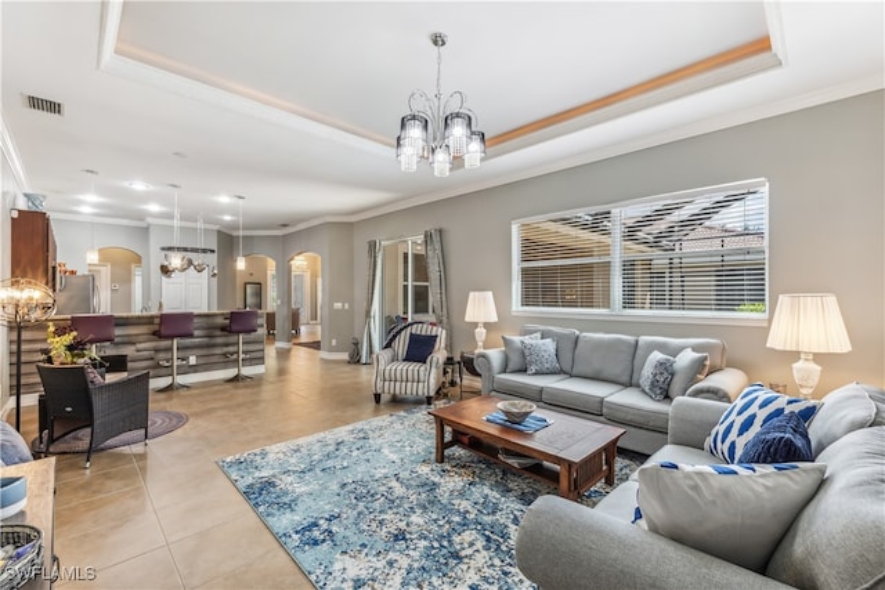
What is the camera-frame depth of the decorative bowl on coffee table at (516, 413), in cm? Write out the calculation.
Opposite edges: (496, 408), (536, 408)
True size across the line of sight ≈ 27.6 cm
Size in pixels = 536 - 496 = 40 px
Focal length ≈ 410 px
Distance = focal length × true size / size in pixels = 410 × 27.6 / 40 = 282.9 cm
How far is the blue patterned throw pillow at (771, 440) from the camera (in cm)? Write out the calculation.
Opposite edges: (737, 459), (813, 459)
True size across the line of sight ≈ 26.4 cm
Size in pixels = 813 - 737 = 76 px
Distance = focal length × true size / size in pixels = 410 × 26.4 / 76 = 142.4 cm
